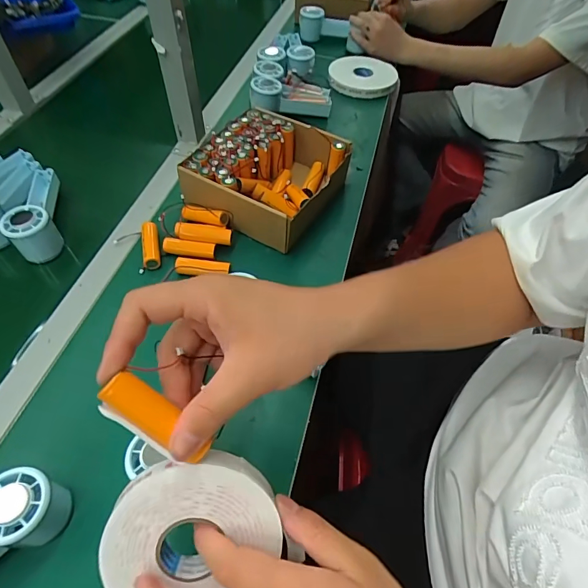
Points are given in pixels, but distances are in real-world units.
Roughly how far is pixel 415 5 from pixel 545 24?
330 mm

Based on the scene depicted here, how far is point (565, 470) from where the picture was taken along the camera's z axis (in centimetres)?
31.6

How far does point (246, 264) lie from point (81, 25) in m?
0.901

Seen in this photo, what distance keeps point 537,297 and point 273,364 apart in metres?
0.244

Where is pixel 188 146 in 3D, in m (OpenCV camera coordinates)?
(-0.182, -0.254, 0.697)

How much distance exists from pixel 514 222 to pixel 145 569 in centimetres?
39.7

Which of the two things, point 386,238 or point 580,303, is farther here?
point 386,238

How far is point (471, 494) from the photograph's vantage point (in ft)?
1.197

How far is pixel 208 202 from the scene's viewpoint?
1.868 feet

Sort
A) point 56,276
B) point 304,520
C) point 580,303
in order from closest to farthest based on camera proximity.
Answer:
point 304,520
point 580,303
point 56,276

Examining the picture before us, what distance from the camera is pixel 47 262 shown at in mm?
564

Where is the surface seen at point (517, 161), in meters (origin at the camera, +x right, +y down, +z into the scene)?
(0.598, -0.354, 1.081)

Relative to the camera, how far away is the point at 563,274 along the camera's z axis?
32.2cm

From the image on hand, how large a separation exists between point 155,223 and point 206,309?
383 mm

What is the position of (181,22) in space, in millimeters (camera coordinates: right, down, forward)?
(-153, -370, 551)

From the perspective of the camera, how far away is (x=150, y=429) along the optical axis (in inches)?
9.39

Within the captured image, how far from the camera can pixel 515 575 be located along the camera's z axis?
0.287m

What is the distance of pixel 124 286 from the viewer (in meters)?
0.530

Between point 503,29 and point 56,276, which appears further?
point 503,29

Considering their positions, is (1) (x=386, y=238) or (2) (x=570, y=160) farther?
(1) (x=386, y=238)

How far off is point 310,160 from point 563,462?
0.532m

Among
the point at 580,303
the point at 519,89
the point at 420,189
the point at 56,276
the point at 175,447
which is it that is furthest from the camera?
the point at 420,189

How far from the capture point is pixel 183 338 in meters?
0.266
